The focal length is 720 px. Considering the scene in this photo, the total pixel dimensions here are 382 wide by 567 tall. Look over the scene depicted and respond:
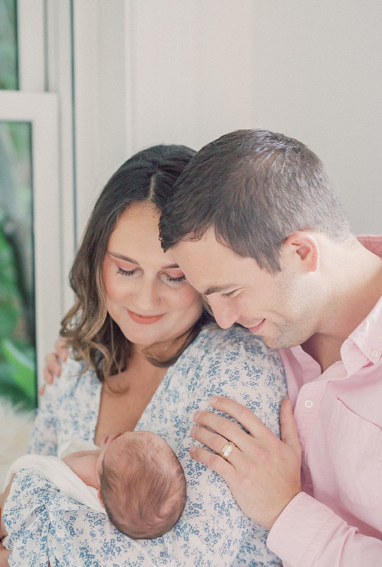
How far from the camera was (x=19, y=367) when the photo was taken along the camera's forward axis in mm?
2112

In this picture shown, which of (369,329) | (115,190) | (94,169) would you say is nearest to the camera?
(369,329)

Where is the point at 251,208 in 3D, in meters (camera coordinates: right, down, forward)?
(0.09, -0.11, 1.06)

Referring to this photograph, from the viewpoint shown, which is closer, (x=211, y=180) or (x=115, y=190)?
(x=211, y=180)

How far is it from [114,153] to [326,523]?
3.78 feet

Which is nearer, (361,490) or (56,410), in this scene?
(361,490)

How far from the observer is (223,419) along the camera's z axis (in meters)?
1.14

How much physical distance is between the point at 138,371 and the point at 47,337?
2.27 ft

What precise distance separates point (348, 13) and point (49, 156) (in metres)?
0.96

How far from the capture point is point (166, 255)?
4.25ft

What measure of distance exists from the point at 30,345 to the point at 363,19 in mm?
1288

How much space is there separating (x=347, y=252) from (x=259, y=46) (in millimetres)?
673

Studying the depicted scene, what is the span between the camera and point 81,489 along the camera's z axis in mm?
1220

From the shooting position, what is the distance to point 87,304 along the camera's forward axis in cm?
149

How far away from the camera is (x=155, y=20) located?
171 cm

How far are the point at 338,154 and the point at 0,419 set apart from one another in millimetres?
1152

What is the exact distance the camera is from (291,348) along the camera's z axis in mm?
1312

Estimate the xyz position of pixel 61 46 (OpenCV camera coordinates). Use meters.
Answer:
(-0.36, -0.66, 2.02)

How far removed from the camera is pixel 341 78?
1.46 meters

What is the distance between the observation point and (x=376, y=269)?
116 cm

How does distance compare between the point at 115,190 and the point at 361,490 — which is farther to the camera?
the point at 115,190

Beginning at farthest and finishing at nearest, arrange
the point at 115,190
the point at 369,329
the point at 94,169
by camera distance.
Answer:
the point at 94,169, the point at 115,190, the point at 369,329

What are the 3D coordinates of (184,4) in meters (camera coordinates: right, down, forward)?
(-0.01, -0.65, 1.69)
